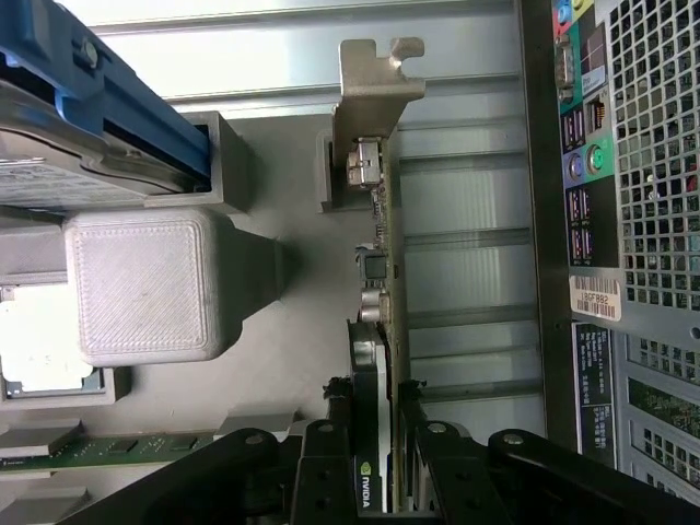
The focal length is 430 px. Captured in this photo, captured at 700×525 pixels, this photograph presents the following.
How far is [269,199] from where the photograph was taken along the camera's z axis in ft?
0.710

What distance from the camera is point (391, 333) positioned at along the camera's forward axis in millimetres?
147

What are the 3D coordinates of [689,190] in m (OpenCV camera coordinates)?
(0.106, -0.024, 0.133)

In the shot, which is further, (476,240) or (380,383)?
(476,240)

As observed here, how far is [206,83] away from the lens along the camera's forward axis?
0.219 meters

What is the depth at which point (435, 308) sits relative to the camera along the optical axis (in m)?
0.223

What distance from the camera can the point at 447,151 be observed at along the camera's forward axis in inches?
8.68

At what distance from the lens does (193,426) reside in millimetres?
217

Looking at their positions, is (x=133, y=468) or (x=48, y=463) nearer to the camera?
(x=48, y=463)

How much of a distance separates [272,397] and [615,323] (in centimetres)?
16.0

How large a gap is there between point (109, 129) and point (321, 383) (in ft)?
0.506

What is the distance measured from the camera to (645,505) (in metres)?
0.077

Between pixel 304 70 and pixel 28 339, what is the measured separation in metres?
0.186

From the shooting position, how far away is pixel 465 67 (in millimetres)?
219

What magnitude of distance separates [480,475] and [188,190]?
14.8 centimetres

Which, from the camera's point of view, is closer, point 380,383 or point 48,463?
point 380,383

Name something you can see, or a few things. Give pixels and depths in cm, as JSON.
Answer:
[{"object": "gpu", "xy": [388, 275], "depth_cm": 15.2}, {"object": "holder", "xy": [143, 284], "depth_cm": 7.6}]

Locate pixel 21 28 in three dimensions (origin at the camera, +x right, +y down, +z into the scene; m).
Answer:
(-0.054, -0.040, 0.071)
